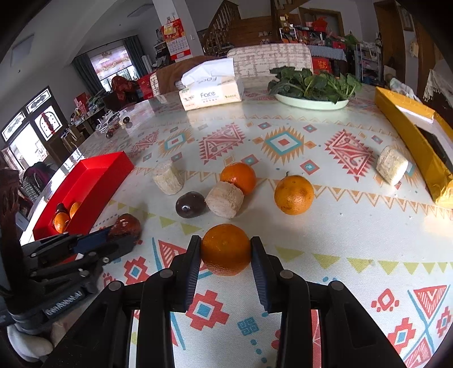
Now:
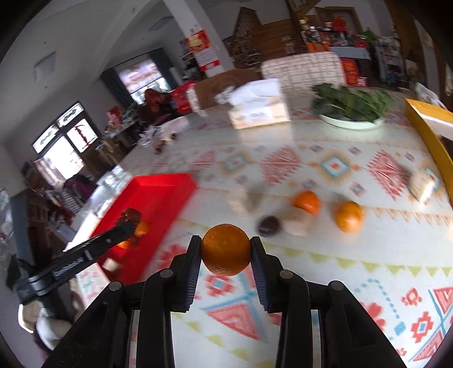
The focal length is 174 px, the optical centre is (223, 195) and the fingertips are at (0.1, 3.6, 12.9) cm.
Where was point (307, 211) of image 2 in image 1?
[237, 187]
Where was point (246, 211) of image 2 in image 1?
[171, 189]
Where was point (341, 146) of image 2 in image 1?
[294, 124]
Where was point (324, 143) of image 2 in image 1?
[275, 121]
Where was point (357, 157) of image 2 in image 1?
[313, 135]
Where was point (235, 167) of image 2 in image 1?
[173, 146]
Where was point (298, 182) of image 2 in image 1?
[237, 158]
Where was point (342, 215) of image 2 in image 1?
[284, 193]
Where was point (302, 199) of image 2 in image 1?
[229, 173]
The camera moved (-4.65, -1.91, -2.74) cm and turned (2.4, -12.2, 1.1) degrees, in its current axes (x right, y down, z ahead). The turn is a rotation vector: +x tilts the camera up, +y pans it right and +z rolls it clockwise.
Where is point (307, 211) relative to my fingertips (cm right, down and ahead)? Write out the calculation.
In image 1: (237, 187)
Lens distortion: too large to triangulate
Depth ≈ 16.7 cm
Right of the camera ≈ 8.7 cm
Down from the camera ≈ 1.7 cm
From the fingertips = (right, down, depth) - fingertips = (8.7, 1.7, 16.7) - (0.1, 3.6, 12.9) = (8.6, -1.9, 3.8) cm
Between the fingers? no
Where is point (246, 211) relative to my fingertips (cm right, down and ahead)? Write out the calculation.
In image 1: (171, 189)
Lens distortion: small
Without the rotation = (171, 189) rotated by (-2.4, 12.2, -1.1) degrees = (209, 197)
Parallax in x = 209 - 246 = -37 px
Pixels from centre = 209 - 223 = -14 px
Depth = (focal length * move right - pixels from centre * move ahead) / parallax = (174 * (-4.65) - (-14) * (-2.74)) / (-37) = (-809.1 - 38.36) / (-37) = -847.46 / (-37) = 22.9 cm
Right of the camera = (x - centre x) * depth / focal length = (246 - 223) * 22.9 / 174 = 3.0 cm
Down from the camera = (y - centre y) * depth / focal length = (211 - 195) * 22.9 / 174 = 2.1 cm
From the fingertips = (right, down, depth) - fingertips = (3.0, 2.1, 22.9) - (0.1, 3.6, 12.9) = (2.9, -1.5, 10.0) cm
Between the fingers? no
